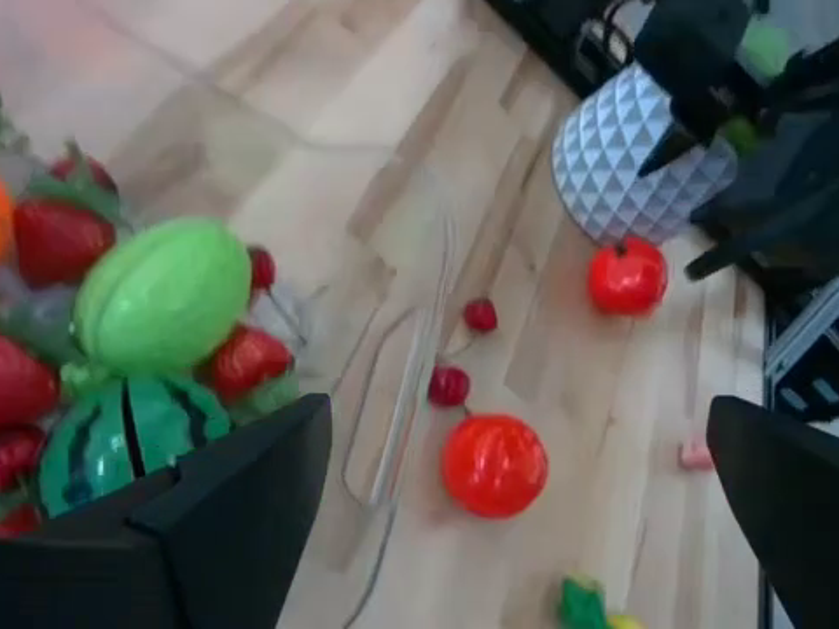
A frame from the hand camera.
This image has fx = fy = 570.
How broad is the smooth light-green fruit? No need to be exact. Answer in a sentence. The real-world width of the smooth light-green fruit is close to 0.05 m.
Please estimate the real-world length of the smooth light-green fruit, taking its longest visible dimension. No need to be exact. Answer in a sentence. The maximum extent of the smooth light-green fruit is roughly 0.07 m.
